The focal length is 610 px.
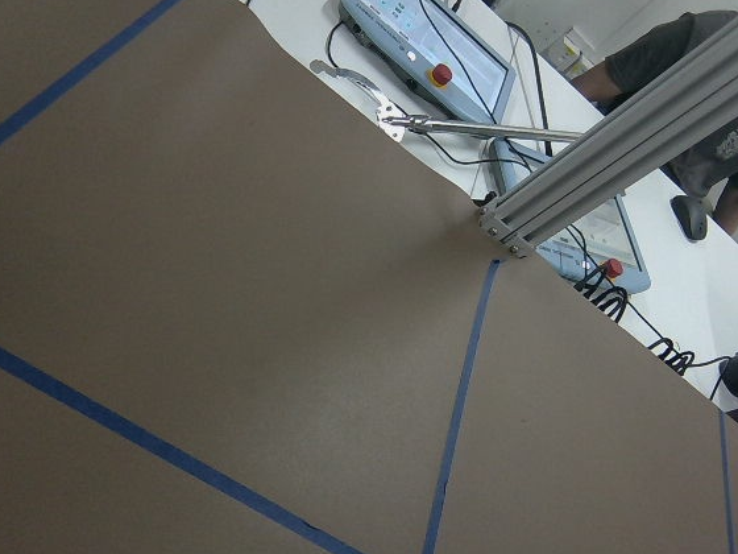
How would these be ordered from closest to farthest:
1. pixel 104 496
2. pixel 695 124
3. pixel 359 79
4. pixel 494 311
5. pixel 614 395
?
pixel 104 496
pixel 695 124
pixel 494 311
pixel 614 395
pixel 359 79

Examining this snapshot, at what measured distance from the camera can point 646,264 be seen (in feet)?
3.564

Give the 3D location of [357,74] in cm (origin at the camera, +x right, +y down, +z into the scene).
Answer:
(-1.4, -26.0, 79.6)

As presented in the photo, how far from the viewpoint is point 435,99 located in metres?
0.911

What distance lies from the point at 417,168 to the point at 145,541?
439 mm

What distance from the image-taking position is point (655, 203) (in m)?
1.229

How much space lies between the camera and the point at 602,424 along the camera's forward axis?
2.065ft

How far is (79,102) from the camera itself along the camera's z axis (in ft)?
1.485

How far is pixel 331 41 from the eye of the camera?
0.851 m

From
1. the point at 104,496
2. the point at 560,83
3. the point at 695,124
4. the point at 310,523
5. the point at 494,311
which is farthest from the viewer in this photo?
the point at 560,83

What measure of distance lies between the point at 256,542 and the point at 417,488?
136mm

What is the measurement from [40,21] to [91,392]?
11.37 inches

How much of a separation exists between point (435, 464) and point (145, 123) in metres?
0.348

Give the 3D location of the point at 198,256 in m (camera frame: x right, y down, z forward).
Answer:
(-0.124, -0.015, 0.449)

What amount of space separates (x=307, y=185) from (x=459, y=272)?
175mm

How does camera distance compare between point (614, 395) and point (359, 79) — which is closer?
point (614, 395)

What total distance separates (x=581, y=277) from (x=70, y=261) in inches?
27.02

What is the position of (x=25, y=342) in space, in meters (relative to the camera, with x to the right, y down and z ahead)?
(-0.198, 0.038, 0.357)

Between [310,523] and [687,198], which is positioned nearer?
[310,523]

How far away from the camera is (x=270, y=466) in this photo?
404 mm

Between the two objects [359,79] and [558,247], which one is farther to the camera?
[558,247]

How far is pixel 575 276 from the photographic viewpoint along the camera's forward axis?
86.2cm

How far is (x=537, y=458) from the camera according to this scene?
551 millimetres
